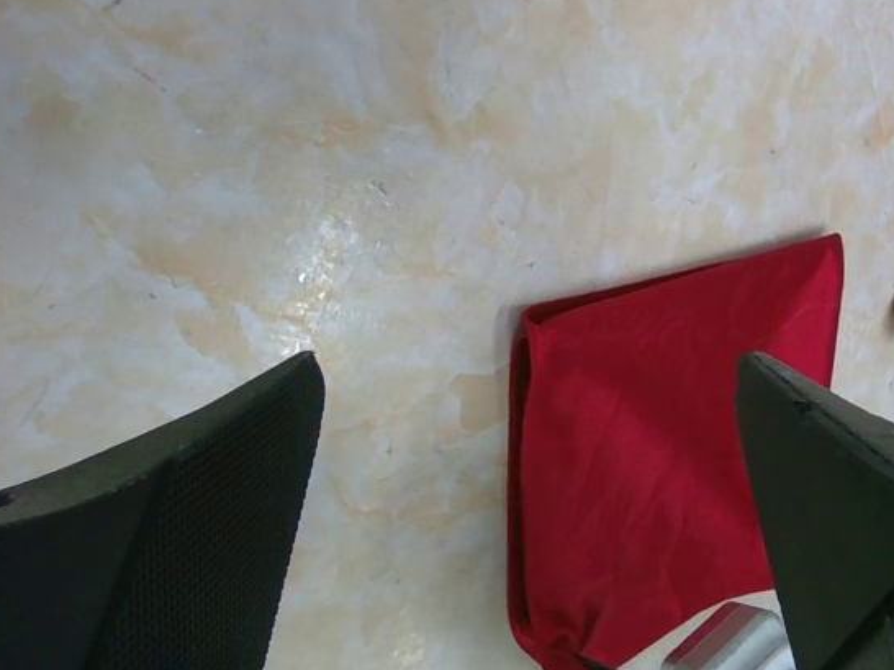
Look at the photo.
Moving straight along its axis, the tool tip reaches the level of the cloth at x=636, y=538 after 2 inches.
With respect to the gripper tips, the lateral displacement of the cloth is 2 inches right.
